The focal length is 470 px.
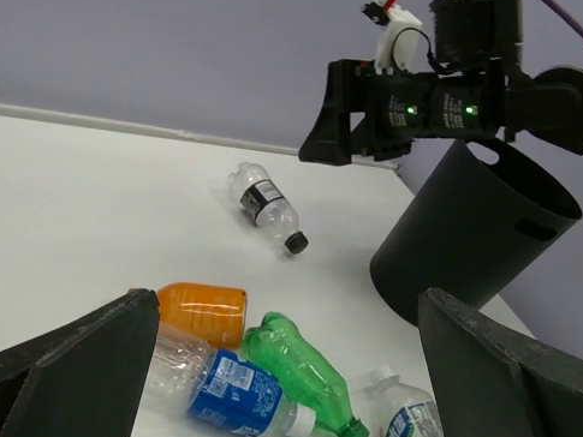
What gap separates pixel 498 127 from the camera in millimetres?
393

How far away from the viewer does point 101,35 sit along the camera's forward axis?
65.4cm

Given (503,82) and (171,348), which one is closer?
(503,82)

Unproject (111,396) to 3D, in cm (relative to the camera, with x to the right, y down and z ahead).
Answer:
(-4.4, 4.3, 11.3)

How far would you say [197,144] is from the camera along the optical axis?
2.603 ft

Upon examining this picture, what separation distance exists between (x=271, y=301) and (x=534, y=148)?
61.5 centimetres

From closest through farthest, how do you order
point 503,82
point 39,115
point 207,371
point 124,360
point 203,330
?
point 124,360, point 503,82, point 207,371, point 203,330, point 39,115

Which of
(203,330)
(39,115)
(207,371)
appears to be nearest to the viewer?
(207,371)

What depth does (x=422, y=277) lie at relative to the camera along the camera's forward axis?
0.643 meters

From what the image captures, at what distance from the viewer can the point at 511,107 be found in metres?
0.373

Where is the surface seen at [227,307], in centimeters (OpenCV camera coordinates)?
(-6.2, 8.9, 46.2)

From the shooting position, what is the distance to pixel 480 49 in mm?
388

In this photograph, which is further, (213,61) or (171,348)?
(213,61)

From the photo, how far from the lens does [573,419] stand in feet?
0.202

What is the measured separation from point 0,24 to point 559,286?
94.5 centimetres

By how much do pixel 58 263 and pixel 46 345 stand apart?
44.2cm

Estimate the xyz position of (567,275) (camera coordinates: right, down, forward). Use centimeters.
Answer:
(49.4, 10.2, 81.4)

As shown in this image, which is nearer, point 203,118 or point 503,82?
point 503,82

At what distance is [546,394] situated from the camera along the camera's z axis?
0.226ft

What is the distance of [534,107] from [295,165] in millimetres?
558

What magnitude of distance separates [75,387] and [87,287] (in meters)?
0.425

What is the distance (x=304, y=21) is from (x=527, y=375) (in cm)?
76.8

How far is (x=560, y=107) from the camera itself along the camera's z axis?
36.0 centimetres
